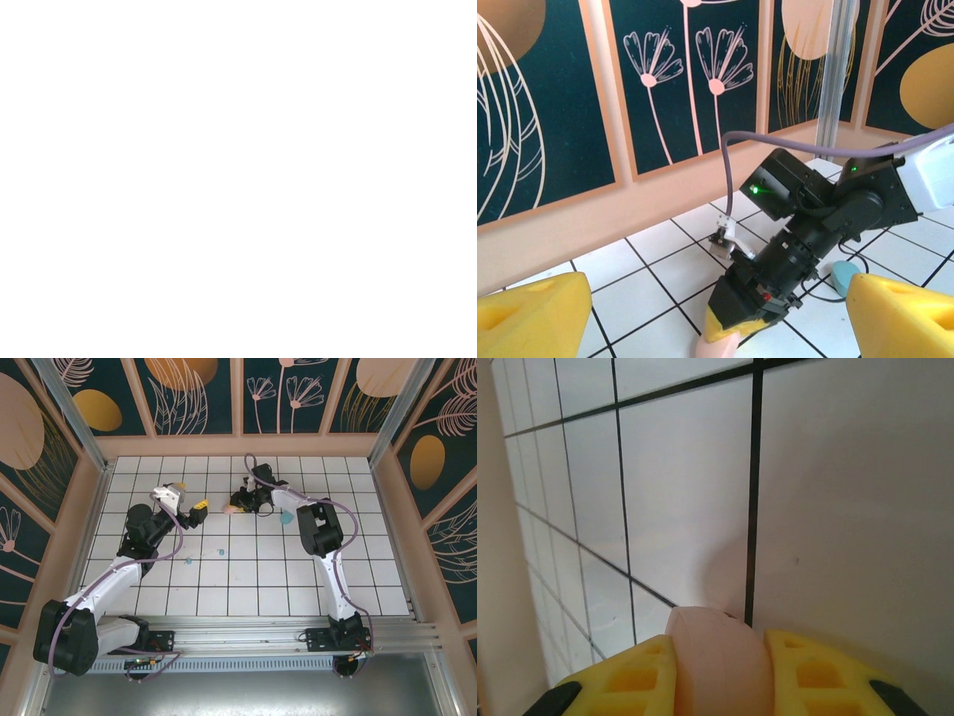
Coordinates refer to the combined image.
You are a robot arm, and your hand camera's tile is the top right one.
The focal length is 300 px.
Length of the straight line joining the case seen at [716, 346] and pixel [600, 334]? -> Looks like 16.0 centimeters.
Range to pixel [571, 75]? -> Looks like 42.9 centimeters.
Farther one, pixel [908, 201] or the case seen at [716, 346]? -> The case seen at [716, 346] is farther.
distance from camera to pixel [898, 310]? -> Roughly 6.6 centimeters.
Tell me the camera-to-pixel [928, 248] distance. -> Somewhere near 50.8 centimeters.
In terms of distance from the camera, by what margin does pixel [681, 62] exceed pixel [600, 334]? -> It's 14.5 centimeters farther away.
